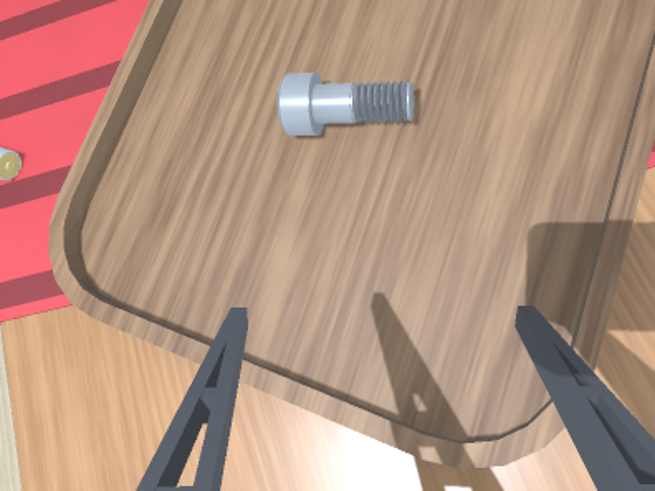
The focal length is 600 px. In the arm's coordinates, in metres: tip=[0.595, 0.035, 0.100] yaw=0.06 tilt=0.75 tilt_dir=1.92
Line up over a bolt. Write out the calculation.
Bolt: at (339, 103)
Going straight down, the gripper lands at: (426, 348)
Error right in the picture ≈ -0.025 m
Error up in the picture ≈ 0.090 m
Picture right, in the arm's axes = (cos(yaw), sin(yaw)) = (cos(0.06), sin(0.06)) = (0.998, 0.060)
Picture up, in the arm's axes = (-sin(yaw), cos(yaw)) = (-0.060, 0.998)
Move = error right · picture right + error up · picture up = -0.025 · (0.998, 0.060) + 0.090 · (-0.060, 0.998) = (-0.030, 0.088) m
New position = tip + move = (0.595, 0.035) + (-0.030, 0.088) = (0.565, 0.123) m
Length of the move = √((-0.030)² + 0.088²) = 0.093 m
Already lined up (within 0.02 m)? 0.093 ≥ 0.02, so no
